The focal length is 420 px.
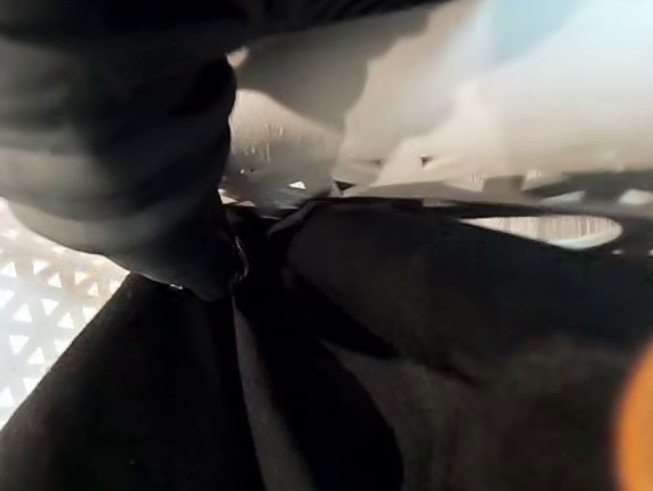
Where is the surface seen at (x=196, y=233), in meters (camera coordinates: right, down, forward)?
(-0.024, -0.002, 0.077)

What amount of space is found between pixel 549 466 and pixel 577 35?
0.084 meters

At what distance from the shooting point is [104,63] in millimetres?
45

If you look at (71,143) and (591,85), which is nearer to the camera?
(71,143)

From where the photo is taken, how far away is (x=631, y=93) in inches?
3.26

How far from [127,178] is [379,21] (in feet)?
0.183

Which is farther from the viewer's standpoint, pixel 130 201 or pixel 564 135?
pixel 564 135

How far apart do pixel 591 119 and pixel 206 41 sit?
0.072m

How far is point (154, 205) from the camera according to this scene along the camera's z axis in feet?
0.207

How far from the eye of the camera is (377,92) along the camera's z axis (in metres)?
0.091

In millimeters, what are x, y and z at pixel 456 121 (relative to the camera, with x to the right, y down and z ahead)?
(27, -26, 95)

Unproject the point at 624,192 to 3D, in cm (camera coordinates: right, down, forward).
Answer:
(7.2, -1.2, 11.2)

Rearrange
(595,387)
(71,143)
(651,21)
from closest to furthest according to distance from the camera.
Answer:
(71,143)
(651,21)
(595,387)

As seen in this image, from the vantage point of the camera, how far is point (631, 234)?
0.441ft

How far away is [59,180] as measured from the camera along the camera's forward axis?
0.053 meters

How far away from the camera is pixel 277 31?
0.066 metres

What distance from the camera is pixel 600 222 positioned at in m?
0.128

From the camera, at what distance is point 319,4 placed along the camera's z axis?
76mm

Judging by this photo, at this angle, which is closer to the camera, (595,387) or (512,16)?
(512,16)

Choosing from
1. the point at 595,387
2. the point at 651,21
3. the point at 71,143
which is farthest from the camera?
the point at 595,387

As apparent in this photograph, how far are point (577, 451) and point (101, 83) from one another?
11.2 cm

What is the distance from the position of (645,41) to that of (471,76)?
27 mm

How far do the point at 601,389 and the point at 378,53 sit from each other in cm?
9.1
